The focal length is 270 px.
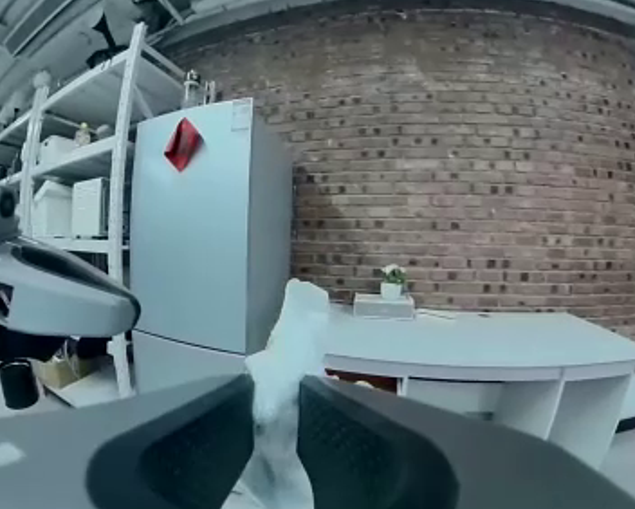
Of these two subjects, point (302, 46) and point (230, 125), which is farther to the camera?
point (302, 46)

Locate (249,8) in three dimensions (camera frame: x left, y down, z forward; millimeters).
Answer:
(396, -1615, 1367)

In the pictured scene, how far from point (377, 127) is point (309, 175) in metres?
0.427

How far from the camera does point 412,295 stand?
4.232 ft

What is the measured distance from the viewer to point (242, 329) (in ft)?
2.691

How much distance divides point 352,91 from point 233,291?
3.868 ft

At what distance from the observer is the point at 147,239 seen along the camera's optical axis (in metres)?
0.884

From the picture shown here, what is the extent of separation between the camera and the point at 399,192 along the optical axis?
50.60 inches

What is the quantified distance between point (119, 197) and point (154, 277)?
342 mm

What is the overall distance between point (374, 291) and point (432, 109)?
0.951 meters

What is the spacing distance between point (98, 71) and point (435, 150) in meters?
1.663

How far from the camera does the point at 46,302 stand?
3.66 inches

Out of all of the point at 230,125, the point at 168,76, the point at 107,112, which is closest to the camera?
the point at 230,125

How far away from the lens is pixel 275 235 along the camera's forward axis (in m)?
1.095

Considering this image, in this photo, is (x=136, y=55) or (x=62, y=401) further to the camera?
(x=62, y=401)

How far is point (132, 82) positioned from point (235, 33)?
995 millimetres

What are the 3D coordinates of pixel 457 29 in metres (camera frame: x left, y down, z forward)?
(-0.802, -1.205, 1.166)

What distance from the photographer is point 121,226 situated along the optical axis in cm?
88.1

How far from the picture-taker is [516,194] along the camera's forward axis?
3.830 feet

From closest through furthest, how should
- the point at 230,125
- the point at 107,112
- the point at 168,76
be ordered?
the point at 230,125, the point at 168,76, the point at 107,112

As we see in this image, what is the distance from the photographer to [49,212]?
1.014 meters

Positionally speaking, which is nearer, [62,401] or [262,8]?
[62,401]

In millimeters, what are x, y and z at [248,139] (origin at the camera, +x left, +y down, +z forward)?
(212, -359, 790)
